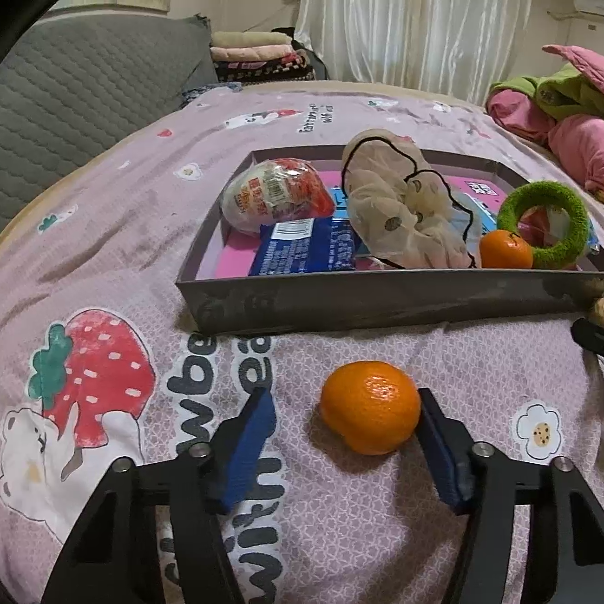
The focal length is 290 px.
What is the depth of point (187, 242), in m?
0.194
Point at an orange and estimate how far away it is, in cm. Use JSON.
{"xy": [371, 403], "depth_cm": 9.4}
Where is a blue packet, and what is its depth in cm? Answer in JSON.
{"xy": [309, 244], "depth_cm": 14.3}
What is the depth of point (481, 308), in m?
0.146
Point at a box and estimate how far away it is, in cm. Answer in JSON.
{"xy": [358, 298], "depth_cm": 13.1}
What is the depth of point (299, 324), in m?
0.139
